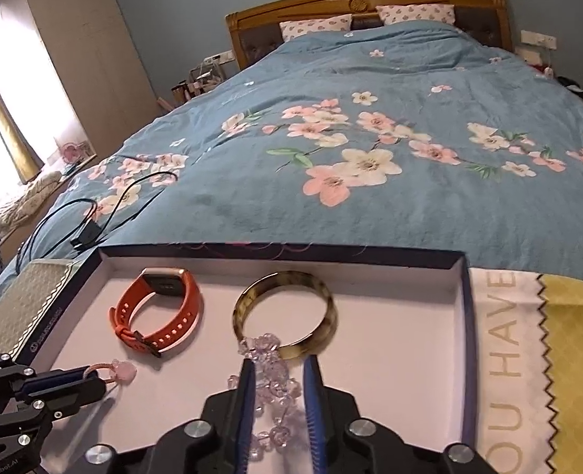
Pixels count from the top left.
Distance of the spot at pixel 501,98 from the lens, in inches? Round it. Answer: about 28 inches
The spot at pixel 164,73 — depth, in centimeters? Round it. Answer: about 240 centimeters
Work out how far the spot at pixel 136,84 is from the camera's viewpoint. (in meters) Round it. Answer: about 2.34 meters
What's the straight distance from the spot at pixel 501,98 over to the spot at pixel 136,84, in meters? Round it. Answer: about 2.66 meters
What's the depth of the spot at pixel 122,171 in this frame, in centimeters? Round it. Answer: about 88 centimeters
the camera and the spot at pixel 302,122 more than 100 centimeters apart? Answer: nope
